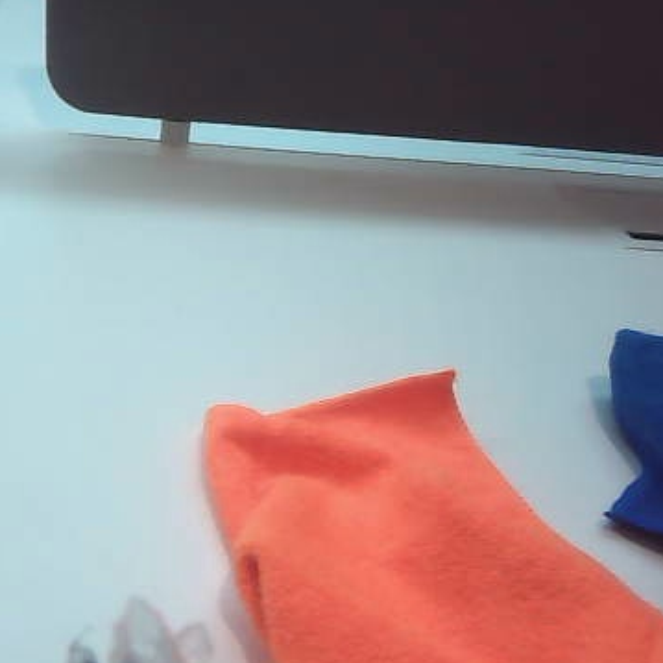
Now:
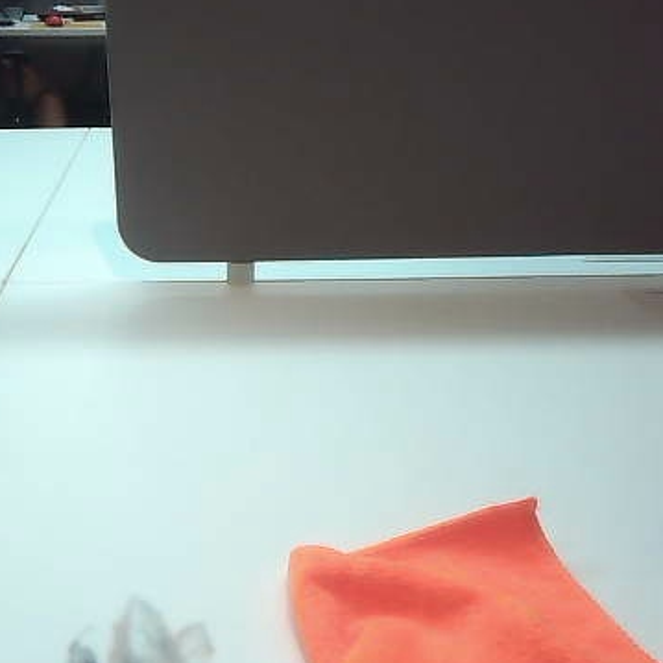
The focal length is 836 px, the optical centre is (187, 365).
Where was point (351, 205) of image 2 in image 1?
[296, 69]
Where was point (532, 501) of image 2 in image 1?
[451, 373]
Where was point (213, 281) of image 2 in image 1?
[145, 139]
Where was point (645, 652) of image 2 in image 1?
[543, 522]
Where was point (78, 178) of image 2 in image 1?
[5, 18]
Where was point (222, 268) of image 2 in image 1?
[156, 126]
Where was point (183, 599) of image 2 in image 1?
[93, 450]
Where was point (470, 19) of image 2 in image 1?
out of view
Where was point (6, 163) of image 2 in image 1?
out of view
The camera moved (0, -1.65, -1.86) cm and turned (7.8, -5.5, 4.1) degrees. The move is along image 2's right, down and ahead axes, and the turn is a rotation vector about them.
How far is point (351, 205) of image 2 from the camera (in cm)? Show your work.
Match in image 1: (296, 69)
Lens distortion: small
Corrected for the turn = (296, 69) rotated by (-7.8, 5.5, -4.1) degrees = (356, 179)
Disparity in y = 179 − 205 = -26 px
Pixels from centre = 179 − 365 = -186 px
Depth = (focal length × move down − pixels from centre × move ahead) / disparity = (836 × (-1.65) − (-186) × (-1.86)) / (-26) = (-1379.4 − 345.96) / (-26) = -1725.36 / (-26) = 66.4 cm
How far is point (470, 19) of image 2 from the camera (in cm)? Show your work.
Match in image 1: out of view, so can't triangulate
Depth by eye ≈ 61.3 cm
